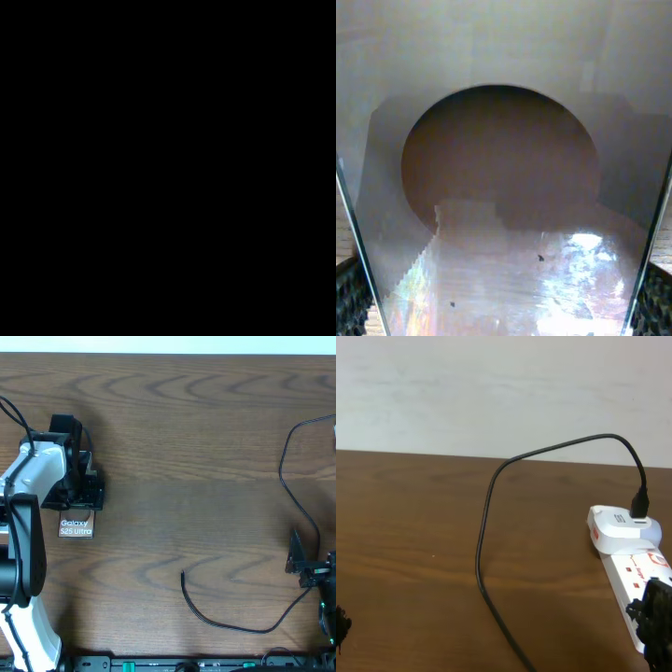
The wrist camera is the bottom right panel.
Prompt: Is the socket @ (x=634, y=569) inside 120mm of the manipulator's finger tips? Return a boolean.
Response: False

